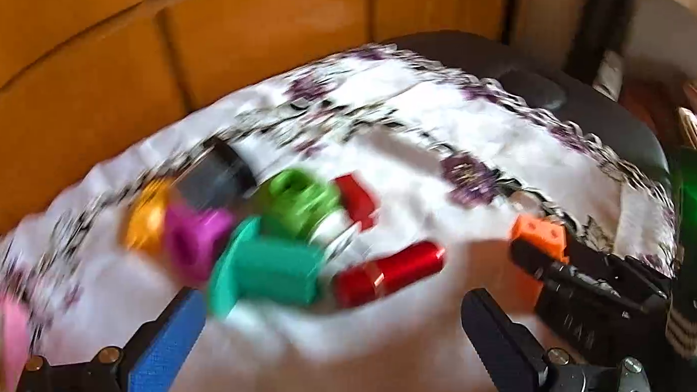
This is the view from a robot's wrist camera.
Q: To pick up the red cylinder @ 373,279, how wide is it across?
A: 2.1 cm
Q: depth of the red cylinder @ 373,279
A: 16.8 cm
